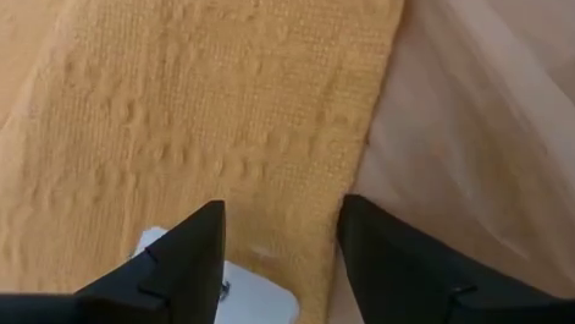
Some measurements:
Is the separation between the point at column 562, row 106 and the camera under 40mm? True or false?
false
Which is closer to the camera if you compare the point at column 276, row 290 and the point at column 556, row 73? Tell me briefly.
The point at column 556, row 73.
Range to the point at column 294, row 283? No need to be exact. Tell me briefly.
Depth: 112mm.
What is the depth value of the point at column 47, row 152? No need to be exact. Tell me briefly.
Close to 126mm.
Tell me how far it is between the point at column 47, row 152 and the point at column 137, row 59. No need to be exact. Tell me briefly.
approx 45mm
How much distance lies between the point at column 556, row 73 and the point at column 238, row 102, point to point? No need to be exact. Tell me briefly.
Just about 77mm.
